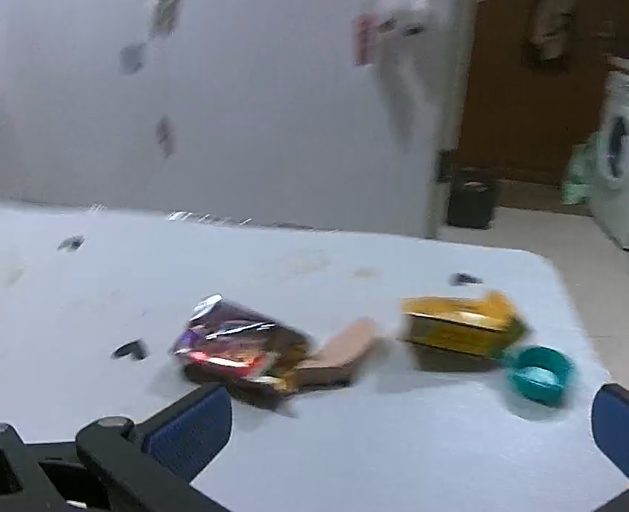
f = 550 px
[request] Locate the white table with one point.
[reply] (47,313)
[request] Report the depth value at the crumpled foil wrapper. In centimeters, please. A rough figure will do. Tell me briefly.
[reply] About 37 centimetres from the camera.
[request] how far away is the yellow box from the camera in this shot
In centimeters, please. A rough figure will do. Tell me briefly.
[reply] Maybe 39 centimetres.
